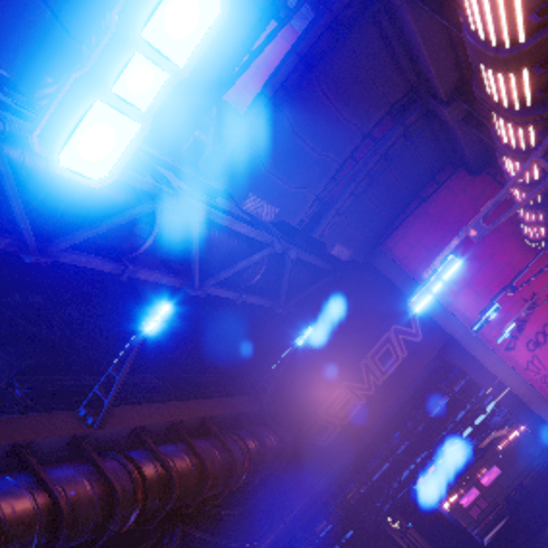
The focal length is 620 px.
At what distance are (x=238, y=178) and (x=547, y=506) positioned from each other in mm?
36904

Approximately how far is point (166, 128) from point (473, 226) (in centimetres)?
547

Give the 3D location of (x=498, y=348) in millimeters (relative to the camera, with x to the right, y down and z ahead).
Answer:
(6684, 2204, 17414)

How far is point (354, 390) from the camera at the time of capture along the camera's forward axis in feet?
69.3

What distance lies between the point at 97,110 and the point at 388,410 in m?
20.4

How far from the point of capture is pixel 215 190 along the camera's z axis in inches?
726

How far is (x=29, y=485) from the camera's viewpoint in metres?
11.8

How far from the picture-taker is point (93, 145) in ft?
7.18

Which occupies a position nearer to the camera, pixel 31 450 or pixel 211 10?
pixel 211 10

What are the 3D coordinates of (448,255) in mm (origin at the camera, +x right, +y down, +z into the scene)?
(1852, -171, 6406)

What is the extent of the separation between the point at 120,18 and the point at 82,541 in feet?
42.5

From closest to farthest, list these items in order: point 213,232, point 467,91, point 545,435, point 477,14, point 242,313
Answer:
1. point 477,14
2. point 467,91
3. point 213,232
4. point 545,435
5. point 242,313

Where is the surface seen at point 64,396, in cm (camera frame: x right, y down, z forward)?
(-785, 493, 2492)

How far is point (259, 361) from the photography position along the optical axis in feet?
76.1

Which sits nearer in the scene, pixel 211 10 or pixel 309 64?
pixel 211 10

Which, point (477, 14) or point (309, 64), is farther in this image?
point (309, 64)

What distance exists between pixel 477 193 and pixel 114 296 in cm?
1558

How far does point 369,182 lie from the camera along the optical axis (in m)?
16.2

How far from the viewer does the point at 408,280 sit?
61.6 ft

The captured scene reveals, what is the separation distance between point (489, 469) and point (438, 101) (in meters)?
59.8

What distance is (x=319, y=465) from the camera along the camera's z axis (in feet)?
69.2

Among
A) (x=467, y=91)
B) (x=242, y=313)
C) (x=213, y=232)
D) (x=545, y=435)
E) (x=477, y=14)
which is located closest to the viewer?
(x=477, y=14)

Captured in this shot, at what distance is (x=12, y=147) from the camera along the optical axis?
11102 mm
